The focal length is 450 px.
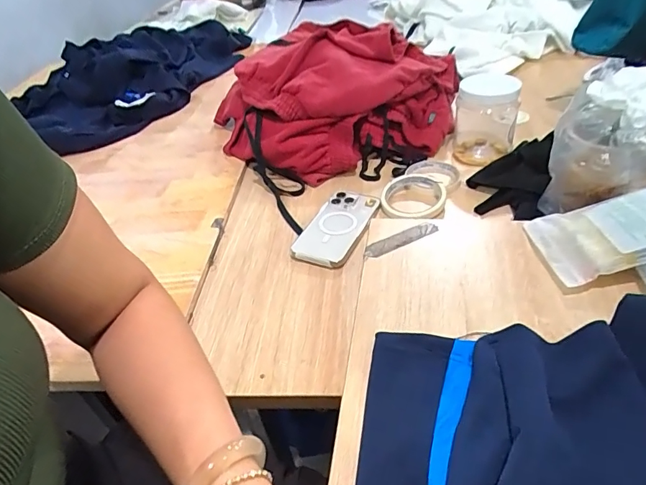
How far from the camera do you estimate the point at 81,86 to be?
1044 millimetres

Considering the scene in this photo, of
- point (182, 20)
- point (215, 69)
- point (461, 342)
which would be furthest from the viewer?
point (182, 20)

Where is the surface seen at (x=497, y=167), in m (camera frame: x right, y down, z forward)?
(0.274, -0.118, 0.707)

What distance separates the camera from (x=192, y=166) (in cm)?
81.2

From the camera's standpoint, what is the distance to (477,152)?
2.524 ft

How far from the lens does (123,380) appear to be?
32.0cm

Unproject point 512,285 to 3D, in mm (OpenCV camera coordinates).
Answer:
(201, 46, 479)

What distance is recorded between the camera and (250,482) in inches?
10.48

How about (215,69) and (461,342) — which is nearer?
(461,342)

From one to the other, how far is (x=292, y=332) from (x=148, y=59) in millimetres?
892

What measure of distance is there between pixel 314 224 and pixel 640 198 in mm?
391

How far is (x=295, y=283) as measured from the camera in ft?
1.893

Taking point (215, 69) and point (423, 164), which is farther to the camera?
point (215, 69)

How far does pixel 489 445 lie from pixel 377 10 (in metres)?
1.430

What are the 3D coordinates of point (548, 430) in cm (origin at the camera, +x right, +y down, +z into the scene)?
(16.5, 13.8, 33.0)

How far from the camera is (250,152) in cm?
80.2

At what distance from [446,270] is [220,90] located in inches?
34.73

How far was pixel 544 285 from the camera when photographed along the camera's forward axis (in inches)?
18.62

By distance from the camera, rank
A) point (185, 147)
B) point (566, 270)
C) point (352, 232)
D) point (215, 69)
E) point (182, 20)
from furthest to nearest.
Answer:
point (182, 20), point (215, 69), point (185, 147), point (352, 232), point (566, 270)

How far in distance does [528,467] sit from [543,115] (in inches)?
30.65

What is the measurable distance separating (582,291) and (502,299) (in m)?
0.079

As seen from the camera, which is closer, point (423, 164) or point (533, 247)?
point (533, 247)

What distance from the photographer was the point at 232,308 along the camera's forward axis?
0.559m
